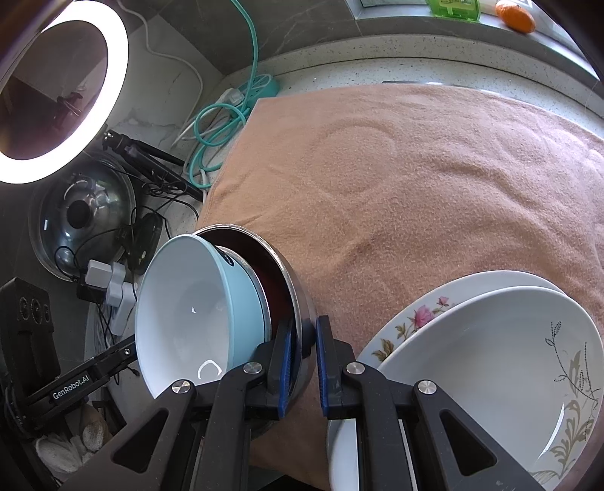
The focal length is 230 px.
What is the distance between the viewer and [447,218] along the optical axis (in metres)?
0.147

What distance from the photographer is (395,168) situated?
0.177m

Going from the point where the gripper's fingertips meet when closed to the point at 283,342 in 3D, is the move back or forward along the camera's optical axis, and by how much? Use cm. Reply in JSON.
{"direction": "back", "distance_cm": 3.2}

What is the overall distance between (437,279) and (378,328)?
0.179ft

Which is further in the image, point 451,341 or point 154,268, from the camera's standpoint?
point 154,268

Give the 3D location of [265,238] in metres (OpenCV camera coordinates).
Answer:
(-0.036, -0.023, 0.217)

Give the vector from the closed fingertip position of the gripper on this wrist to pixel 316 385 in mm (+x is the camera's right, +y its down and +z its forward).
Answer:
(9, 57, 31)

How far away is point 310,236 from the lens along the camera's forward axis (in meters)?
0.197

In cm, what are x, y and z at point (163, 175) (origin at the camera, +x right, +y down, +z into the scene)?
(-21.5, -13.4, 29.4)

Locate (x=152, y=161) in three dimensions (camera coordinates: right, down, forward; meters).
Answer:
(-0.233, -0.156, 0.281)

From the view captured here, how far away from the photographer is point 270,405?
6.5 centimetres

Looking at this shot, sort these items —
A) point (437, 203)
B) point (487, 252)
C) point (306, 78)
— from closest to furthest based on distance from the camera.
1. point (487, 252)
2. point (437, 203)
3. point (306, 78)

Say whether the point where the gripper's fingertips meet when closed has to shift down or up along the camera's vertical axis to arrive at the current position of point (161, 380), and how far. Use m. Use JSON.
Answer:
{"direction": "down", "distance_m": 0.044}

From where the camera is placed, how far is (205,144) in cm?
34.2

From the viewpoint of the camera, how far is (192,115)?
0.402 meters

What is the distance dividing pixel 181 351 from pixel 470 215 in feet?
0.755

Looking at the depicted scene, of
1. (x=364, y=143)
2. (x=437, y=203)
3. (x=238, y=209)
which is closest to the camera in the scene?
(x=437, y=203)

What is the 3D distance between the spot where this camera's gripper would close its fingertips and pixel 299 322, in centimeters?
1.9

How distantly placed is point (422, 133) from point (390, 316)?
0.549ft

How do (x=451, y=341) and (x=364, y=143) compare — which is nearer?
(x=451, y=341)

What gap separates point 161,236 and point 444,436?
472 mm

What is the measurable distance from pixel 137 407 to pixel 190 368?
373 millimetres

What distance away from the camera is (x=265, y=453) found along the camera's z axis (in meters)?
0.160

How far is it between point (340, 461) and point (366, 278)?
12.5 cm

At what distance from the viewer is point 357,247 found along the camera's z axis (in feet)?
0.569

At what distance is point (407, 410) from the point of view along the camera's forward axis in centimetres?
6.3
